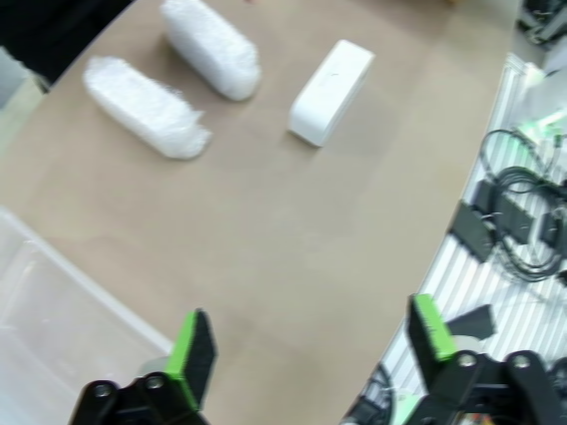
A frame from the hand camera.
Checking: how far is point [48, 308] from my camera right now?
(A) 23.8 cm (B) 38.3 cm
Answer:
(B) 38.3 cm
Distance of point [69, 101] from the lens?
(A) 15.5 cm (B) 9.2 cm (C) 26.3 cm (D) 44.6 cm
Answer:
(D) 44.6 cm
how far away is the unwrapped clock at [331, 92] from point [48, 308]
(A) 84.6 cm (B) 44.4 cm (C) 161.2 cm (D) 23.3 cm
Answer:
(B) 44.4 cm
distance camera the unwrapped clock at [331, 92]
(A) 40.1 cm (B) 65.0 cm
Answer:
(A) 40.1 cm
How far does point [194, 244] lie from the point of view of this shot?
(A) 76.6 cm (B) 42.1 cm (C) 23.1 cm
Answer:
(B) 42.1 cm
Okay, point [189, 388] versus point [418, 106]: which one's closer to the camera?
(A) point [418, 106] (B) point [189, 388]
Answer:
(B) point [189, 388]
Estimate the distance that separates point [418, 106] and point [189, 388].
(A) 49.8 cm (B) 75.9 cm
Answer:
(A) 49.8 cm
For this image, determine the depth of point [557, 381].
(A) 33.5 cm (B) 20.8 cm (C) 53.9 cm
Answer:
(C) 53.9 cm
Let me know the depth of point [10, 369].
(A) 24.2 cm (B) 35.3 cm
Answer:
(B) 35.3 cm
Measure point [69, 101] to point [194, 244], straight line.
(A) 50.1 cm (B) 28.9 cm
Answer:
(B) 28.9 cm
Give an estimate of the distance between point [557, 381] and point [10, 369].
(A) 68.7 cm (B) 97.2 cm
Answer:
(B) 97.2 cm
